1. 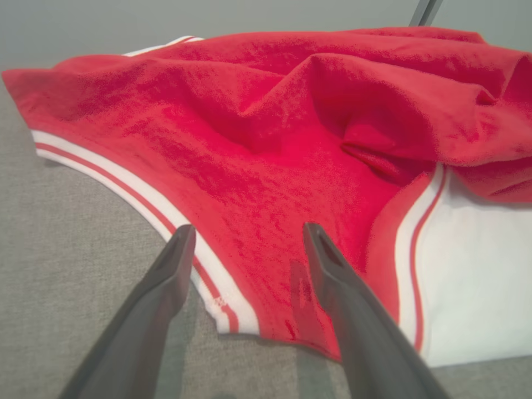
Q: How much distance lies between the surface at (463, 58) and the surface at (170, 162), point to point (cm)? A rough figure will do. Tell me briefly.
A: Best guess: 18 cm.
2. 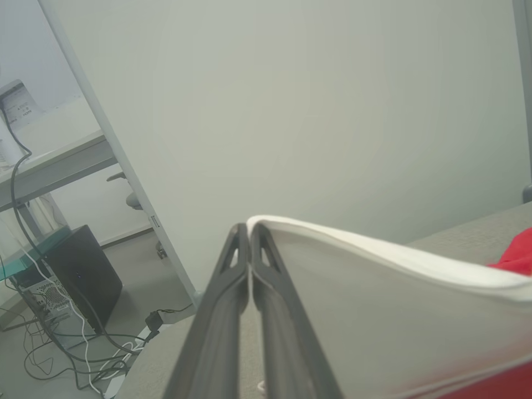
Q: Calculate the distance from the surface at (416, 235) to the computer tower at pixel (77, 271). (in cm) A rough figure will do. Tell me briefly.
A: About 143 cm apart.
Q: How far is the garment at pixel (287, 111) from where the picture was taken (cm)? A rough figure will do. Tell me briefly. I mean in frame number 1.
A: About 16 cm.
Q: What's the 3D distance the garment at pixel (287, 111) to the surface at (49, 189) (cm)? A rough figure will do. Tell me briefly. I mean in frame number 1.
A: About 14 cm apart.
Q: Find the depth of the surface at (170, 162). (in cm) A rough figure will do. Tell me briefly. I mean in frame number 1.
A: That's 16 cm.
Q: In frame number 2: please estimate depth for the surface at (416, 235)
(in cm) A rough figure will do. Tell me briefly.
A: The surface at (416, 235) sits about 71 cm away.
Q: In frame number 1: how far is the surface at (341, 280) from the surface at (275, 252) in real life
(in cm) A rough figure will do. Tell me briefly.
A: Looks like 6 cm.
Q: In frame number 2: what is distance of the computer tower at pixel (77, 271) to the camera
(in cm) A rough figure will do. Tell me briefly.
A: Somewhere near 124 cm.
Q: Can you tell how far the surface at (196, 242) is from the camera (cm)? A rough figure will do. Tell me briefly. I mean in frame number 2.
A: Depth: 72 cm.
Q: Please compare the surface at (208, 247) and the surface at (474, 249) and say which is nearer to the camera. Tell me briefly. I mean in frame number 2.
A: The surface at (474, 249), it seems.
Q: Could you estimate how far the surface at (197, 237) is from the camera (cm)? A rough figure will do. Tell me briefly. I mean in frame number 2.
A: Maybe 72 cm.
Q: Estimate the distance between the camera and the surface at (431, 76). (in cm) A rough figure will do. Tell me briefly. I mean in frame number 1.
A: Its depth is about 16 cm.
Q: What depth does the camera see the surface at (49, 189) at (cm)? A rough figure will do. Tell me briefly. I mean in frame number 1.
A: Roughly 15 cm from the viewpoint.
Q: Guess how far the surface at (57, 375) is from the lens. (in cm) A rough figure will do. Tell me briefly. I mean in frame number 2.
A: The depth is 103 cm.
